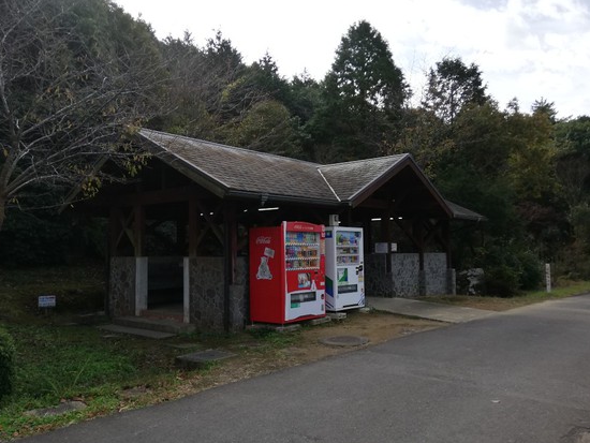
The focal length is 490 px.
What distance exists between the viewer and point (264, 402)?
18.3 ft

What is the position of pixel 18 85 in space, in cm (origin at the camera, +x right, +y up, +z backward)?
(-665, 328, -1186)

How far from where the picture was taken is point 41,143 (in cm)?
1041

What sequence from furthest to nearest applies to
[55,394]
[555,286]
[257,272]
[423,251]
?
[555,286]
[423,251]
[257,272]
[55,394]

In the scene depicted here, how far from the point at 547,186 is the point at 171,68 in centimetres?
2518

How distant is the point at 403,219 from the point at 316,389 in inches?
477

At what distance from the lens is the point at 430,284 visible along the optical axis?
17.1 metres

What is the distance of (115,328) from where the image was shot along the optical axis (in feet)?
39.5

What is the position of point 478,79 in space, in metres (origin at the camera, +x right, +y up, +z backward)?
(13.71, 10.54, -36.96)

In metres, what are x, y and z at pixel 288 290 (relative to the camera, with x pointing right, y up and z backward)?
(-0.15, -1.43, -10.23)

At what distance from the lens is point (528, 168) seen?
30166mm

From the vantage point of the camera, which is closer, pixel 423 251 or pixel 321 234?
pixel 321 234

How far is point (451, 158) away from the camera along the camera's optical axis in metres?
27.2

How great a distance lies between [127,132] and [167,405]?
17.9 feet

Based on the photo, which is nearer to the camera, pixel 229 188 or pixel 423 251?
pixel 229 188

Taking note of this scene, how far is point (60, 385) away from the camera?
684 centimetres

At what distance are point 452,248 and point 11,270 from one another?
1628cm

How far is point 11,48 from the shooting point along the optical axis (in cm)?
866

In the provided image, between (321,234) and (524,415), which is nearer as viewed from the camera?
(524,415)

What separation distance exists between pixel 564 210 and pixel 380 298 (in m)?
26.7

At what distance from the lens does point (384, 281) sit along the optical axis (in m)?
15.4

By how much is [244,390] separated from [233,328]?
423 centimetres

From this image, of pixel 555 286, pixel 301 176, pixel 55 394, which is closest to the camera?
pixel 55 394
